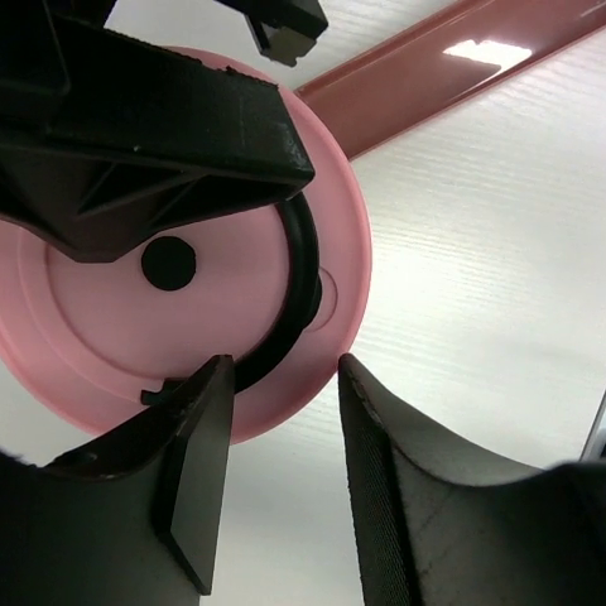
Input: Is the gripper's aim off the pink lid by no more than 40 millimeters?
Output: No
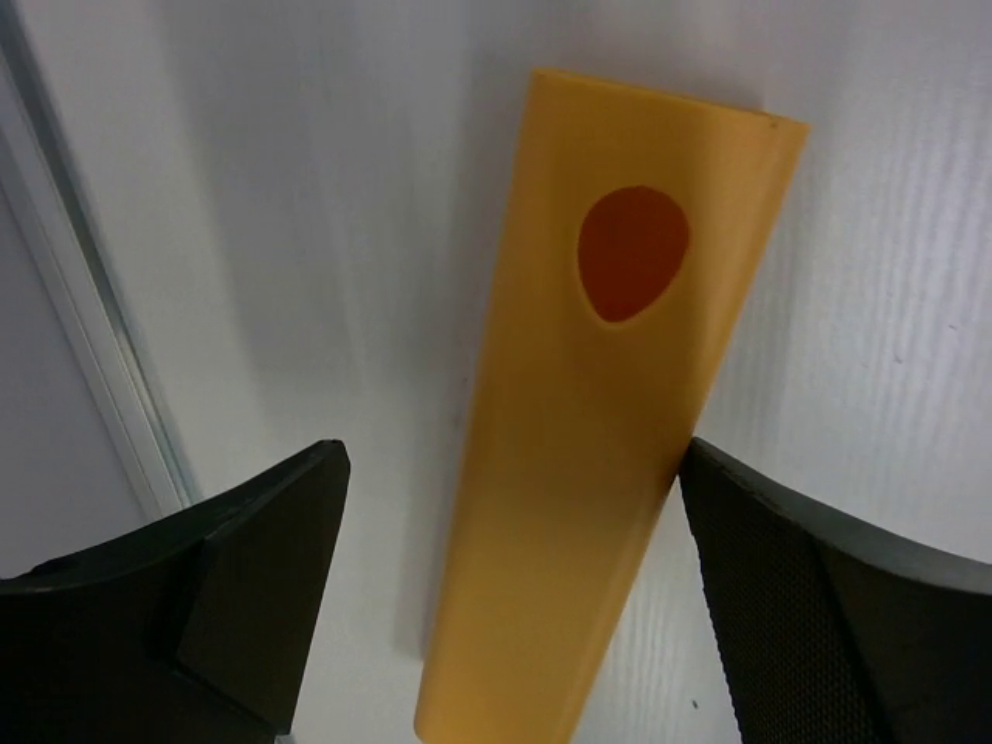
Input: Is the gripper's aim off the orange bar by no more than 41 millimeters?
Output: No
